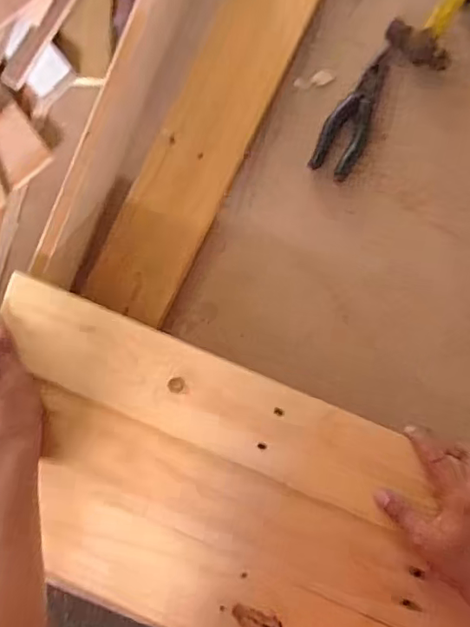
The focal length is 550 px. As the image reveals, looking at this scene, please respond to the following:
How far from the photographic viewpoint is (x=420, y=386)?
624 millimetres

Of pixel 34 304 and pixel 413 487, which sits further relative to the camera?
pixel 34 304

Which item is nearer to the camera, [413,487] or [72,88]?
[413,487]

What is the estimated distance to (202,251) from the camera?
0.66m

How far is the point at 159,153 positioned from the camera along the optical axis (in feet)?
2.20

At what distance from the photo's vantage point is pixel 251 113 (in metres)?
0.67

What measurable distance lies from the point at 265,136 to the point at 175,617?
538 mm

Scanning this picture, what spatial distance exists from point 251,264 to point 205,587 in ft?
1.19

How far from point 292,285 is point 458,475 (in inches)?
11.00

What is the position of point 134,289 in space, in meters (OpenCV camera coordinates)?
(-0.116, -0.023, 0.660)

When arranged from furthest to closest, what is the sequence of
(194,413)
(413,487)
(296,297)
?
(296,297)
(194,413)
(413,487)

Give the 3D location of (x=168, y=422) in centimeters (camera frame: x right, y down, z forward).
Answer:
(-6.7, 11.3, 55.1)

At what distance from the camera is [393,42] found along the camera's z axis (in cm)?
66.0

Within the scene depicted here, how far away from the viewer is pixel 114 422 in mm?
557

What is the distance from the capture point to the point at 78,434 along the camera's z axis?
1.817 ft

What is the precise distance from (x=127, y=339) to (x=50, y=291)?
8.9 centimetres

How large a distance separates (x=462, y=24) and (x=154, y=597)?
0.71 m

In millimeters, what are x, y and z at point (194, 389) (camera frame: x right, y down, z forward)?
(-40, 80, 549)

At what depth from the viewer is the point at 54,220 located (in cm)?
60.9

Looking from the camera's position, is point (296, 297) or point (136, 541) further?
point (296, 297)

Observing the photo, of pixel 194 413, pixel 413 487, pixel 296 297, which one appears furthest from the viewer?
pixel 296 297

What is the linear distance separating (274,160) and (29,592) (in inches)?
20.19

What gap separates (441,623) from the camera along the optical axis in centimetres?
50.7
